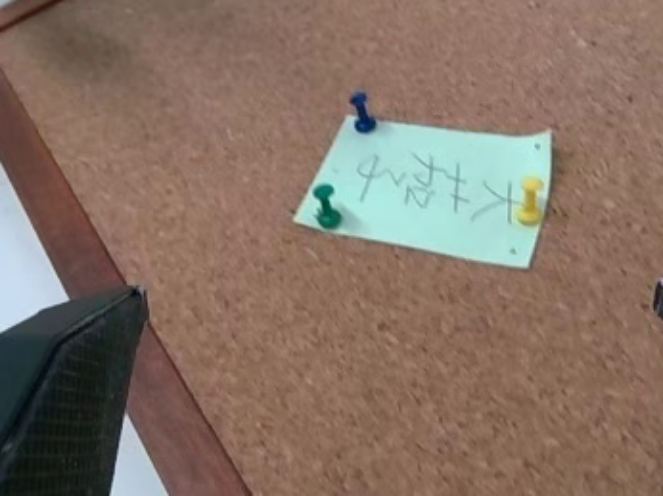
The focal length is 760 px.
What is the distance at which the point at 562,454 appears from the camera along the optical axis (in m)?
0.19

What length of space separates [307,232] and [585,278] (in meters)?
0.09

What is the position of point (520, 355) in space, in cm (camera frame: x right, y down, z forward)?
(5.2, 2.9, 20.7)

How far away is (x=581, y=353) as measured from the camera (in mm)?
204

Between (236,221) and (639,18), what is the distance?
16.8 cm

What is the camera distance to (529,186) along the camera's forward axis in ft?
0.75

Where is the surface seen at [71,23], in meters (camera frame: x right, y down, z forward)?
(-0.122, -0.106, 0.352)

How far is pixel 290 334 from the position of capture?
0.23 metres

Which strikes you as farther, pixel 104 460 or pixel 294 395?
pixel 294 395

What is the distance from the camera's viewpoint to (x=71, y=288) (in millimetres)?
252

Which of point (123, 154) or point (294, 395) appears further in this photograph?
point (123, 154)

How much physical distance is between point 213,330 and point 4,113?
16.1 cm

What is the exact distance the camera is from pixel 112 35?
339 mm

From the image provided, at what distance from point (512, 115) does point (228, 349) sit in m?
0.13

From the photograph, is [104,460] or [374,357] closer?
[104,460]

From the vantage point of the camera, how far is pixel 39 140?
30.4 cm

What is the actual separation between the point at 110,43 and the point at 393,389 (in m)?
0.22

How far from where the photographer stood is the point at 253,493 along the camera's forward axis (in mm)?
198

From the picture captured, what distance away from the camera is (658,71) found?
0.859 ft

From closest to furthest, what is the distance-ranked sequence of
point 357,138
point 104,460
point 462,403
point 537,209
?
1. point 104,460
2. point 462,403
3. point 537,209
4. point 357,138

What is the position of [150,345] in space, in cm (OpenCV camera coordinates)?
(-5.6, 3.0, 23.2)

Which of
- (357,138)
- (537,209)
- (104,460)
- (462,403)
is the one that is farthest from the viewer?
(357,138)

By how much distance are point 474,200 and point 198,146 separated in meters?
0.11
